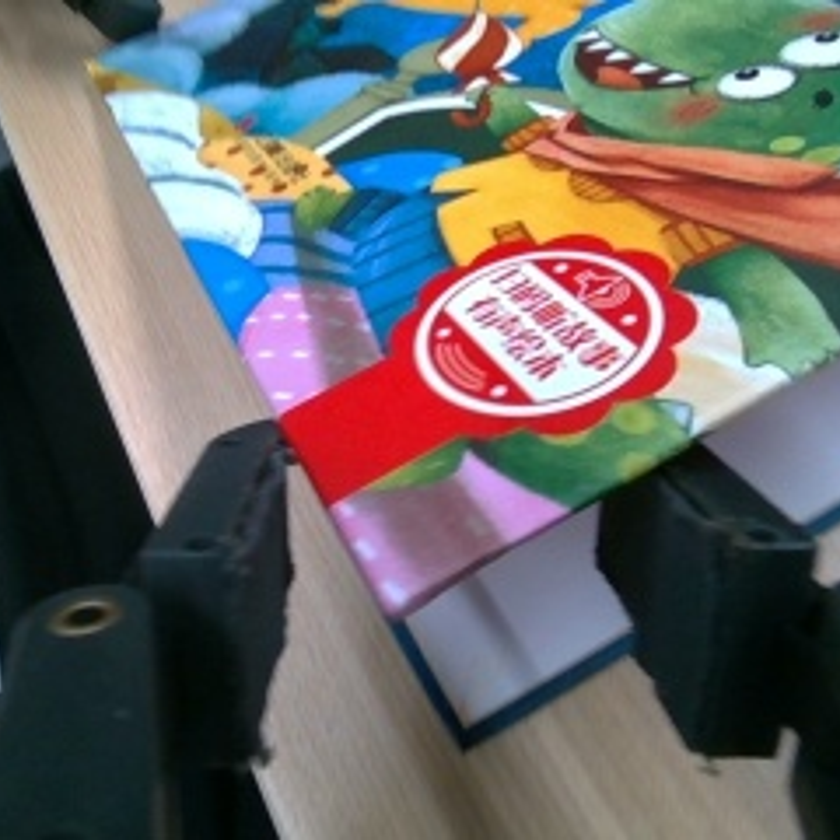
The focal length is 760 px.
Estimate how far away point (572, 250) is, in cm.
10.0
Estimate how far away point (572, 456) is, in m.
0.08
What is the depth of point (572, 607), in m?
0.14
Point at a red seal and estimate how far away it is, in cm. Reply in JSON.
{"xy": [537, 337], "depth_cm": 9.2}
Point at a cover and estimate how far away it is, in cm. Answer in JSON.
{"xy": [551, 218], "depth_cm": 10.7}
